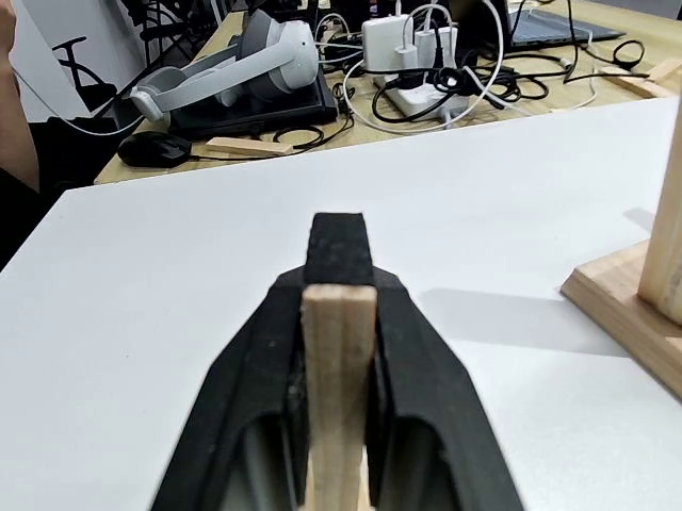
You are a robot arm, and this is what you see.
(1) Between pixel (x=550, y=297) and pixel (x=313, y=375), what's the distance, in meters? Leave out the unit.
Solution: 0.22
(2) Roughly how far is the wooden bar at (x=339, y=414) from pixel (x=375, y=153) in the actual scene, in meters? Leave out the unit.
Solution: 0.36
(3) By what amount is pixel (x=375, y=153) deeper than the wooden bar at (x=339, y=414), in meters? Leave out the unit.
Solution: 0.32
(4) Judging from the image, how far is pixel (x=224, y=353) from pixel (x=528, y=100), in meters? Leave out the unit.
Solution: 0.56
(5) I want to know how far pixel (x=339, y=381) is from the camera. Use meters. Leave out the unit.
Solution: 0.07
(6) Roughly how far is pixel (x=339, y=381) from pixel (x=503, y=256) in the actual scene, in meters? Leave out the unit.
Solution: 0.23
